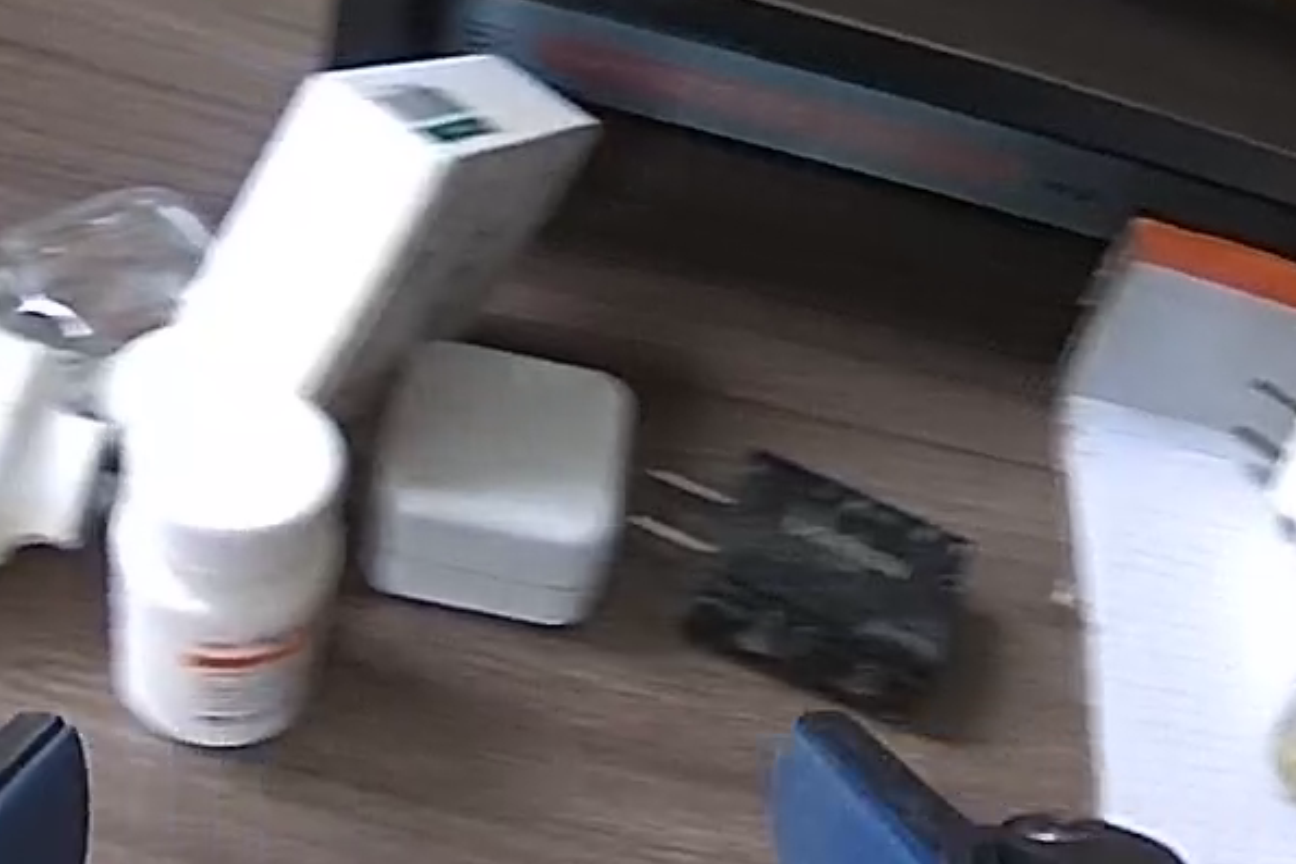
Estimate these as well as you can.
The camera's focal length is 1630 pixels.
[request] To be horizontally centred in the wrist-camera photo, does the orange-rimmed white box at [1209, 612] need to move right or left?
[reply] left
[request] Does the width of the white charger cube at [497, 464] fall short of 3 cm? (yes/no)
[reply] no
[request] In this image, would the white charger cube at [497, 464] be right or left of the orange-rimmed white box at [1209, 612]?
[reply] left
